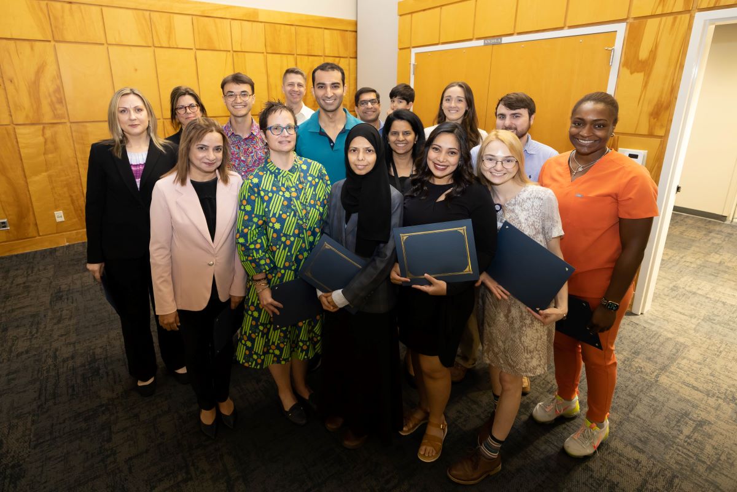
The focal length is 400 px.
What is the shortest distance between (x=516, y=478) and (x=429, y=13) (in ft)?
16.9

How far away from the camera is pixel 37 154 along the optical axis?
4789mm

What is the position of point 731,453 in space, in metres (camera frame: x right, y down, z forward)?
(1.98, 1.13, 2.18)

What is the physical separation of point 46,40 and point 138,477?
501 cm

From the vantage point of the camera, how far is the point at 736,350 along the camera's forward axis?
10.1 ft

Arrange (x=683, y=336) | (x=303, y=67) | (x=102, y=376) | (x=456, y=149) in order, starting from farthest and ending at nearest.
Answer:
(x=303, y=67)
(x=683, y=336)
(x=102, y=376)
(x=456, y=149)

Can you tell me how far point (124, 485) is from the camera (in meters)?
1.98

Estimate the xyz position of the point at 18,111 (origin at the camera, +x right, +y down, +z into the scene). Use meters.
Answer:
(-4.01, -1.54, 4.57)

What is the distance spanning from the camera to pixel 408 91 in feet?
11.0

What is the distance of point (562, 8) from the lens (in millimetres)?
3674

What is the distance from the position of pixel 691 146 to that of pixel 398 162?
6587 mm

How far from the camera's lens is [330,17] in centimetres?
650

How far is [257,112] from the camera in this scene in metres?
6.21

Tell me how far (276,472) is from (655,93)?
3.78 m

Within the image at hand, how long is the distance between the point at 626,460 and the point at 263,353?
203 centimetres

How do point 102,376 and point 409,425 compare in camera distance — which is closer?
point 409,425

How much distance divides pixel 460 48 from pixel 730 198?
194 inches

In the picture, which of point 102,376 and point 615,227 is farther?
point 102,376

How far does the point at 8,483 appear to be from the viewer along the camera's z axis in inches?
78.3

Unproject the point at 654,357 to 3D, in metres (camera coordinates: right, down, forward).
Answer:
(2.16, 0.84, 3.02)

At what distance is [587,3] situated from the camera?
3.48 m

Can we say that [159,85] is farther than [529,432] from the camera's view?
Yes

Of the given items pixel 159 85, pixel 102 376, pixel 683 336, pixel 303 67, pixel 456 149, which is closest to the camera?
pixel 456 149
